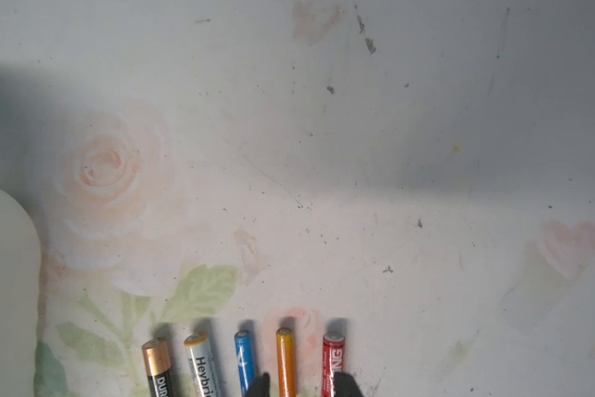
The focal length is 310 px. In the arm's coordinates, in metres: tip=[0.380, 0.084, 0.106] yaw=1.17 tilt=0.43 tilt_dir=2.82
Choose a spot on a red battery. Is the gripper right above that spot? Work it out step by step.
Red battery: pixel (334, 340)
Going straight down, the gripper lands at: (299, 291)
Offset right in the image ≈ 0.021 m
Offset up in the image ≈ -0.024 m
Image right, in the arm's axes = (cos(yaw), sin(yaw)) = (cos(1.17), sin(1.17)) = (0.390, 0.921)
Image up, in the arm's axes = (-sin(yaw), cos(yaw)) = (-0.921, 0.390)
Move = offset right × image right + offset up × image up = 0.021 × (0.390, 0.921) + (-0.024) × (-0.921, 0.390) = (0.030, 0.010) m
Goal = tip + move = (0.380, 0.084) + (0.030, 0.010) = (0.410, 0.094) m
Distance to move = √(0.030² + 0.010²) = 0.032 m
Lined up (within 0.02 m)? 0.032 ≥ 0.02, so no
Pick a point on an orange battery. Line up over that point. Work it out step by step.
Orange battery: pixel (282, 335)
Going straight down, the gripper lands at: (299, 291)
Offset right in the image ≈ -0.010 m
Offset up in the image ≈ -0.023 m
Image right, in the arm's axes = (cos(yaw), sin(yaw)) = (cos(1.17), sin(1.17)) = (0.390, 0.921)
Image up, in the arm's axes = (-sin(yaw), cos(yaw)) = (-0.921, 0.390)
Move = offset right × image right + offset up × image up = -0.010 × (0.390, 0.921) + (-0.023) × (-0.921, 0.390) = (0.017, -0.018) m
Goal = tip + move = (0.380, 0.084) + (0.017, -0.018) = (0.397, 0.066) m
Distance to move = √(0.017² + (-0.018)²) = 0.025 m
Lined up before the move (within 0.02 m)? 0.025 ≥ 0.02, so no
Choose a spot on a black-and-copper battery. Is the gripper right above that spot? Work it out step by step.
Black-and-copper battery: pixel (157, 358)
Going straight down, the gripper lands at: (299, 291)
Offset right in the image ≈ -0.084 m
Offset up in the image ≈ -0.036 m
Image right, in the arm's axes = (cos(yaw), sin(yaw)) = (cos(1.17), sin(1.17)) = (0.390, 0.921)
Image up, in the arm's axes = (-sin(yaw), cos(yaw)) = (-0.921, 0.390)
Move = offset right × image right + offset up × image up = -0.084 × (0.390, 0.921) + (-0.036) × (-0.921, 0.390) = (0.000, -0.091) m
Goal = tip + move = (0.380, 0.084) + (0.000, -0.091) = (0.380, -0.007) m
Distance to move = √(0.000² + (-0.091)²) = 0.091 m
Lined up (within 0.02 m)? 0.091 ≥ 0.02, so no
